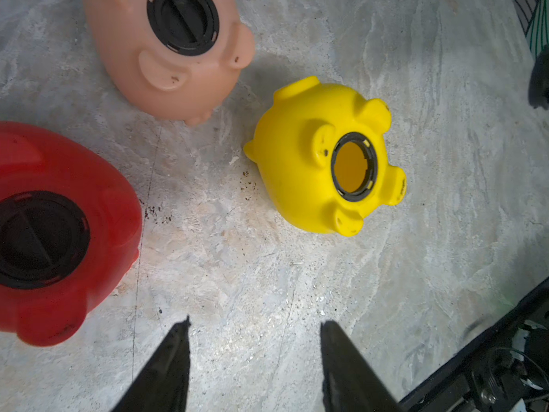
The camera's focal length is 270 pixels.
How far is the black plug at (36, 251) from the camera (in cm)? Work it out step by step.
True size ≈ 4.4 cm
Edges: (14, 195), (49, 284)
Apparent size = √((49 − 14)² + (284 − 195)²) = 96 px
Depth = focal length × true size ÷ apparent size = 270 × 4.4 ÷ 96 = 12.4 cm
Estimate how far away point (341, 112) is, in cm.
18.6
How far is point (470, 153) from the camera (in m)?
0.358
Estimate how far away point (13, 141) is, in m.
0.120
